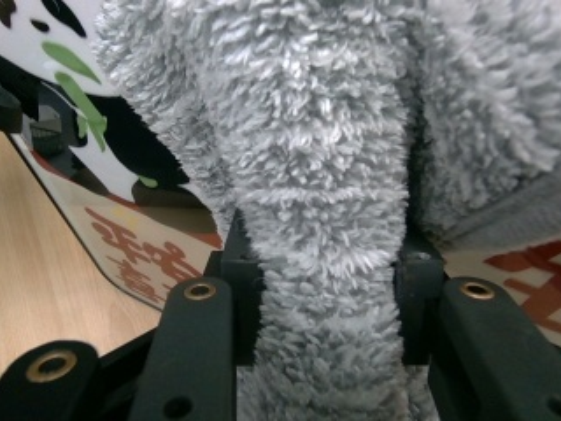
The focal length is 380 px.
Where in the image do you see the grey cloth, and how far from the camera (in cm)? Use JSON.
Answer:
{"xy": [326, 176], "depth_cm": 7.0}

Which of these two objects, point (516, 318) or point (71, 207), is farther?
point (71, 207)

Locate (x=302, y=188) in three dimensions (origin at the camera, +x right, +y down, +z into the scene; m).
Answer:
(0.004, -0.004, 0.071)

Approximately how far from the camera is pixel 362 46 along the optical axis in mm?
65

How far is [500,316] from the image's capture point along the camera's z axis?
0.065 m

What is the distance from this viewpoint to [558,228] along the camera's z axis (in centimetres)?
6.8

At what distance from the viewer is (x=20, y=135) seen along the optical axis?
0.202 m

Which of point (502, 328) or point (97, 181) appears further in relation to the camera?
point (97, 181)

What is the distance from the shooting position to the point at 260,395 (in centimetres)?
8.1

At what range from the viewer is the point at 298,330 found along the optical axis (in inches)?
2.93

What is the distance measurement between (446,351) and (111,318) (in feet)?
1.091

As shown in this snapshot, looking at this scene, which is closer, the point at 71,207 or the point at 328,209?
the point at 328,209

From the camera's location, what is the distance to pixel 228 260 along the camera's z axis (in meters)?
0.076

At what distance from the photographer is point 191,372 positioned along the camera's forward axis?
53 mm

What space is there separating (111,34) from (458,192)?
78mm

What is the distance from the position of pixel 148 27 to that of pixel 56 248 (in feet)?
1.190

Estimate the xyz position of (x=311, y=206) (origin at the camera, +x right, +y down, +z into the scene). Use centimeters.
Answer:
(0.6, -0.1, 7.2)
